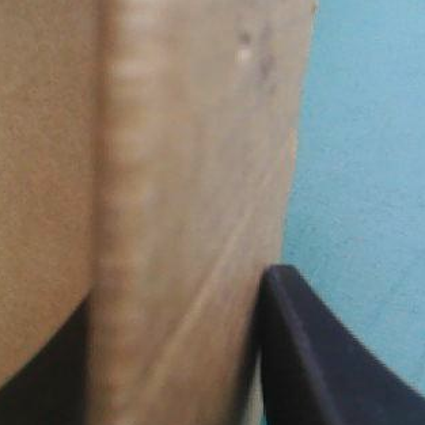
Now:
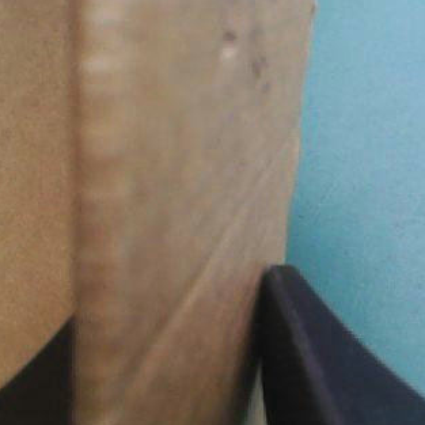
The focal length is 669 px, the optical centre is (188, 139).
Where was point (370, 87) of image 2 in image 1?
[354, 88]
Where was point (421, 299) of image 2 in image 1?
[374, 276]
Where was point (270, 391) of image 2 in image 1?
on the gripper
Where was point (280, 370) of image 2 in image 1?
on the gripper
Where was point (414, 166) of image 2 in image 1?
[384, 161]
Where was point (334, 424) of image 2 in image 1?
on the gripper
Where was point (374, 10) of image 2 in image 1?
[366, 21]
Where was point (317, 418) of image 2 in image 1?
on the gripper
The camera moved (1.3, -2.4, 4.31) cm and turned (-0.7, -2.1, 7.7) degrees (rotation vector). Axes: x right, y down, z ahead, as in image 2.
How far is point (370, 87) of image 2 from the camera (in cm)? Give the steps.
Same point in image 1: (354, 88)
Lens distortion: small
With the camera's turn undone = (354, 88) rotated by (0.7, 2.1, -7.7) degrees = (371, 56)
Disparity in y = 56 − 87 = -31 px
Pixels from centre = 56 − 139 = -83 px
Depth = (focal length × move down − pixels from centre × move ahead) ÷ disparity = (669 × (-2.4) − (-83) × 4.31) ÷ (-31) = (-1605.6 − (-357.73)) ÷ (-31) = -1247.87 ÷ (-31) = 40.3 cm
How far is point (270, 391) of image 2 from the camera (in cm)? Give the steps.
Same point in image 1: it moves with the camera, so can't triangulate
Depth ≈ 10.9 cm
